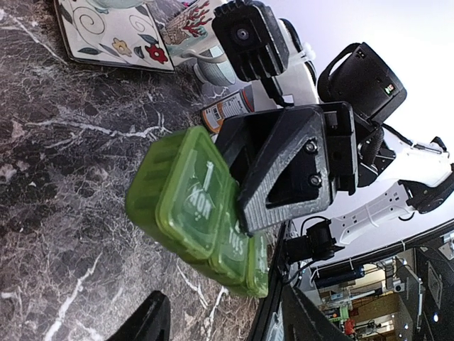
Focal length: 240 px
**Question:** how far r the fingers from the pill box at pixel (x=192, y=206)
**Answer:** Roughly 4.9 cm

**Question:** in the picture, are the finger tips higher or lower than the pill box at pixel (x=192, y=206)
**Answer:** Lower

